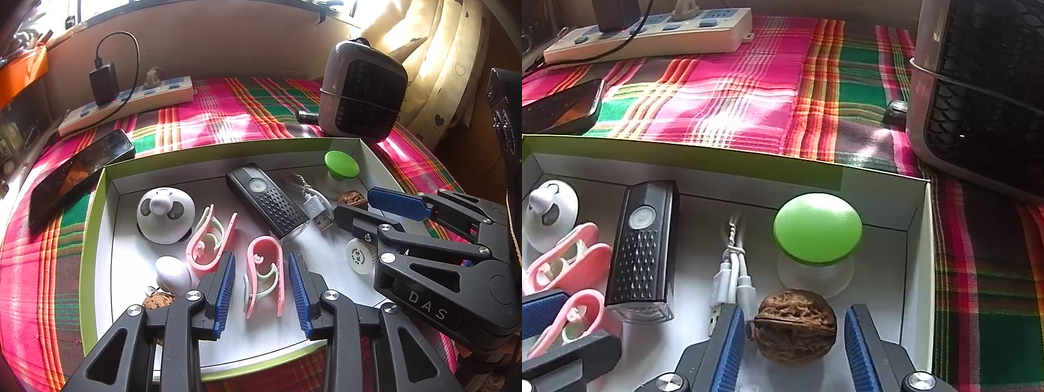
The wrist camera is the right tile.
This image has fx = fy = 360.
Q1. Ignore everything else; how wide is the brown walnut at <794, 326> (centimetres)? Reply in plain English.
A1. Around 2.9 centimetres across.

